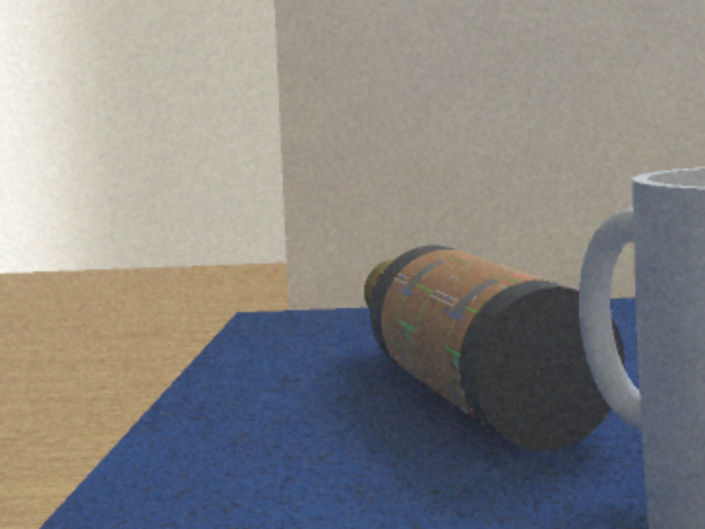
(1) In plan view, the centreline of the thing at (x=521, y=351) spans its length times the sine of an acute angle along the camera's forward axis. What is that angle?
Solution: 74 deg
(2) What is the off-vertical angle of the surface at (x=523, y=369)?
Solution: 0 deg
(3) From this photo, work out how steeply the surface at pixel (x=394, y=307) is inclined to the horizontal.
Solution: 72 deg
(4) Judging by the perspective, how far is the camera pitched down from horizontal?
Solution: 9 deg
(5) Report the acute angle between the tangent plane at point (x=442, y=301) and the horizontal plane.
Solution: 51 deg
